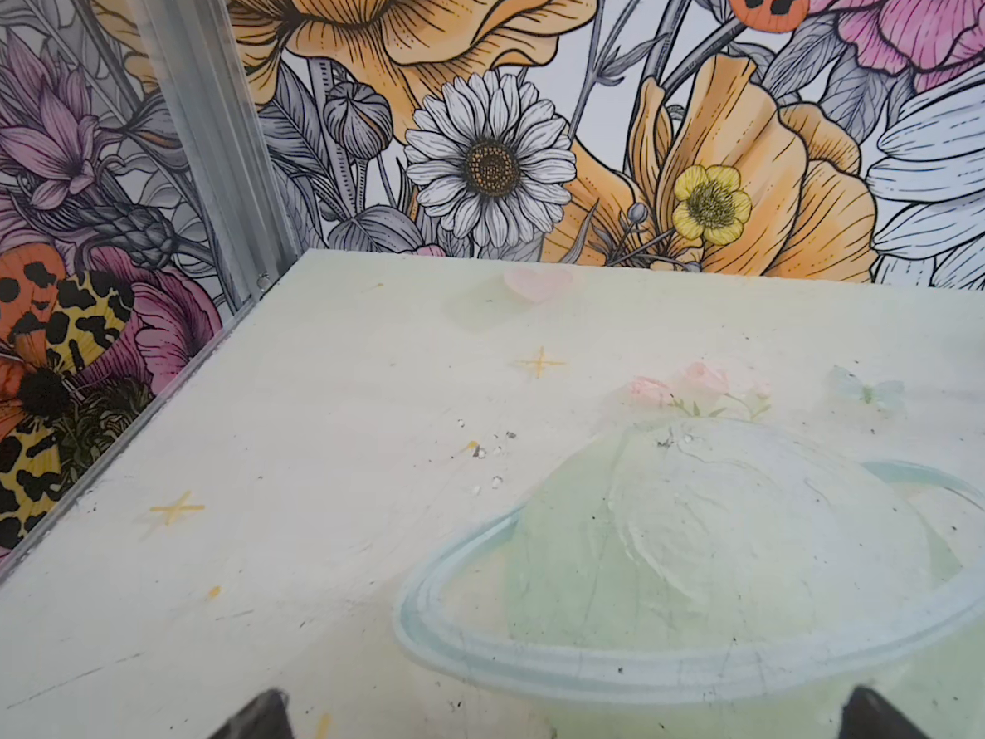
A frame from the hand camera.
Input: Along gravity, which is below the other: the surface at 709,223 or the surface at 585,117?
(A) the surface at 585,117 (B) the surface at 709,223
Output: (B) the surface at 709,223
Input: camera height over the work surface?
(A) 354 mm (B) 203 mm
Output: (B) 203 mm
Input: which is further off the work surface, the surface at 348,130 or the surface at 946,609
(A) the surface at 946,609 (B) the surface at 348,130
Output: (B) the surface at 348,130
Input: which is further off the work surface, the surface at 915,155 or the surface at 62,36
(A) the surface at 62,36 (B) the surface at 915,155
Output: (A) the surface at 62,36
